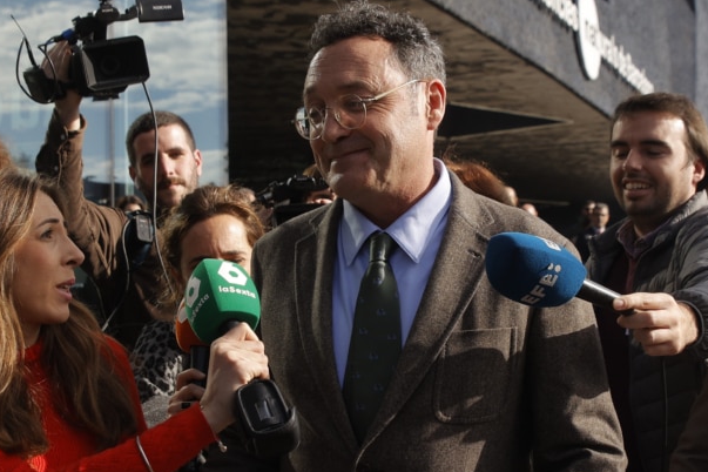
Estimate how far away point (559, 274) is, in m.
1.96
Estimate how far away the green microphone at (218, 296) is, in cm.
210.2
